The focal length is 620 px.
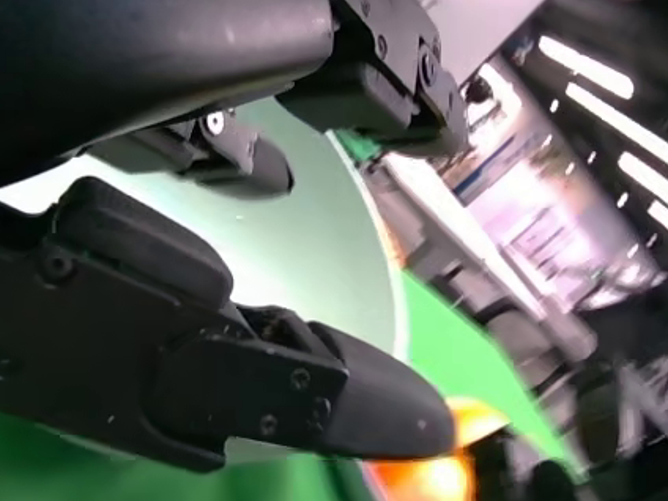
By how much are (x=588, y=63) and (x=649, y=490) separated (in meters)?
5.489

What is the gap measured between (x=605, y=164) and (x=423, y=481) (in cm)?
554.0

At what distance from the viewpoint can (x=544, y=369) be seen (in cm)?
187.2

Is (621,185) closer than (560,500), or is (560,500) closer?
(560,500)

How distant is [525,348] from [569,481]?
5.600 feet

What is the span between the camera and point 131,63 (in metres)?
0.082

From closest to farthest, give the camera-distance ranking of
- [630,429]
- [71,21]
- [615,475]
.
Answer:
1. [71,21]
2. [630,429]
3. [615,475]

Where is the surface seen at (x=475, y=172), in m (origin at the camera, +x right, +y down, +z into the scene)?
(1.298, -0.720, 5.686)

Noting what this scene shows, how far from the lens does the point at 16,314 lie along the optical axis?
0.094m

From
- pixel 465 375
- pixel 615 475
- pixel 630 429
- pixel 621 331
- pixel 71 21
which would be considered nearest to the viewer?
pixel 71 21

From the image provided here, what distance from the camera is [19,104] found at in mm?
74

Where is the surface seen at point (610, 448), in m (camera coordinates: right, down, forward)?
(0.117, 0.083, 0.260)

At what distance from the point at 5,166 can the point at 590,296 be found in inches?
94.82

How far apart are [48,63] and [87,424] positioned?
0.060 metres

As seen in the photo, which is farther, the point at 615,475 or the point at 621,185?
the point at 621,185

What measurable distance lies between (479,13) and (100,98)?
4.721ft

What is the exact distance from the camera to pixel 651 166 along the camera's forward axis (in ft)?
16.864

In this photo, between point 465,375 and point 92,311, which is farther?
point 465,375

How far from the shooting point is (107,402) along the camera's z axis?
106 mm

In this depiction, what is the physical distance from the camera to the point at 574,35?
195.03 inches

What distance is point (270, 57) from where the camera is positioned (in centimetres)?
10.1

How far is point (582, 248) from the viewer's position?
550.4 centimetres

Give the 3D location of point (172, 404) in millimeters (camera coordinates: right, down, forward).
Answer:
(-29, 27, 112)
